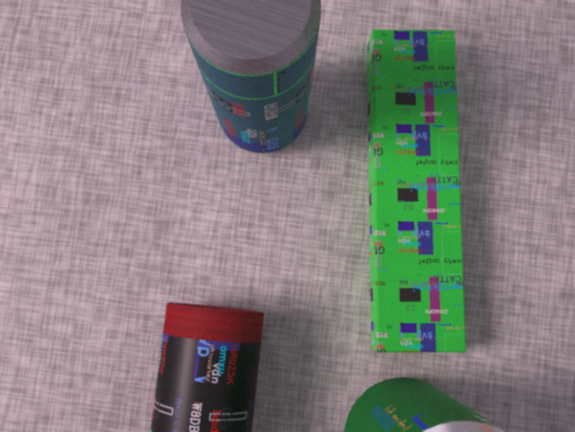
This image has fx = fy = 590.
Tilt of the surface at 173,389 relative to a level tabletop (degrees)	31
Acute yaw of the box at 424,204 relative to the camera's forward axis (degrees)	3
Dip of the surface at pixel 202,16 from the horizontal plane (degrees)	0
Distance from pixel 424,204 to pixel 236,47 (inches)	5.9
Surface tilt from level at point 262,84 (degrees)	90
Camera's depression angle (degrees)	83
